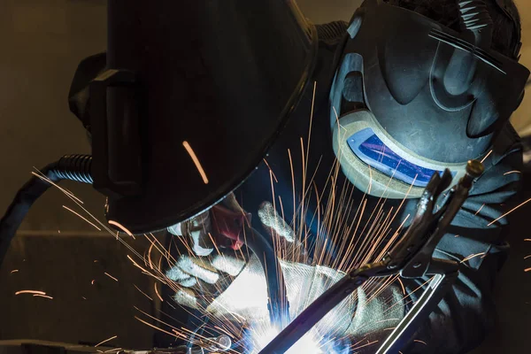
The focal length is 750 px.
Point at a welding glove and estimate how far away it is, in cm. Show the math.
Pixel: (250, 288)
Opposite edges: (179, 259), (402, 316)
Size in the image = sqrt((402 - 179)^2 + (316 - 259)^2) = 230 px
Physical size: about 28.9 cm
Depth = focal length * physical size / size in the image = 750 * 28.9 / 230 = 94.2 cm
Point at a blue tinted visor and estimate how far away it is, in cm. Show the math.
Pixel: (388, 159)
Opposite edges: (350, 137), (428, 181)
Size in the image = sqrt((428 - 350)^2 + (181 - 137)^2) = 90 px
Physical size: about 10.7 cm
Depth = focal length * physical size / size in the image = 750 * 10.7 / 90 = 89.2 cm
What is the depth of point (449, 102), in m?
0.804
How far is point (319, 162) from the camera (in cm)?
98.7
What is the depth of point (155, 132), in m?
0.588
